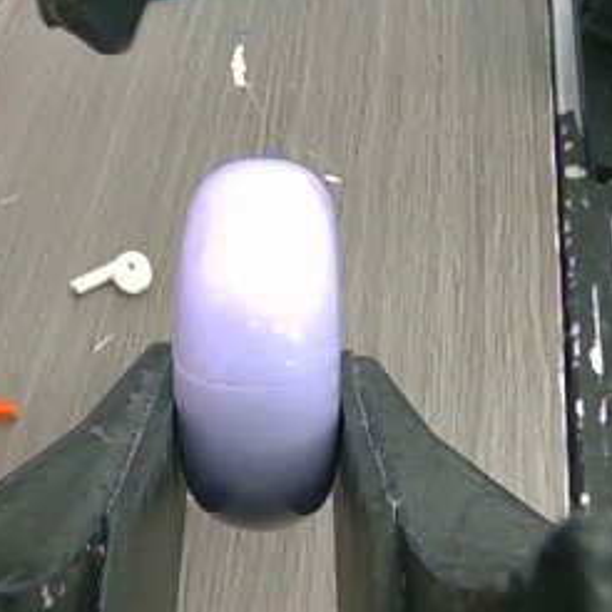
[INFO] true length of the lilac charging case: 0.046 m.
[INFO] the lilac charging case width estimate: 0.020 m.
[INFO] the lilac charging case z-depth: 0.111 m.
